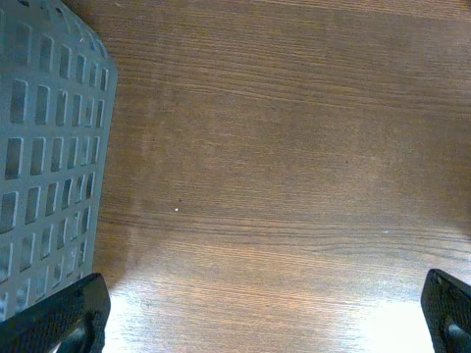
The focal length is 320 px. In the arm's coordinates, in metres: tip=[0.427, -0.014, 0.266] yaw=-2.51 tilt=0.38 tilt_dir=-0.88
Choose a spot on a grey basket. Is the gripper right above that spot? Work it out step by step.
Grey basket: at (34, 68)
Spot straight below the gripper: (273, 188)
Offset right in the picture ≈ -0.162 m
Offset up in the picture ≈ 0.097 m
Picture right, in the arm's axes = (cos(yaw), sin(yaw)) = (cos(-2.51), sin(-2.51)) = (-0.807, -0.590)
Picture up, in the arm's axes = (-sin(yaw), cos(yaw)) = (0.590, -0.807)
Move = offset right · picture right + offset up · picture up = -0.162 · (-0.807, -0.590) + 0.097 · (0.590, -0.807) = (0.188, 0.017) m
Target = tip + move = (0.427, -0.014) + (0.188, 0.017) = (0.615, 0.003) m
Distance to move = √(0.188² + 0.017²) = 0.189 m
Lined up (within 0.02 m)? 0.189 ≥ 0.02, so no
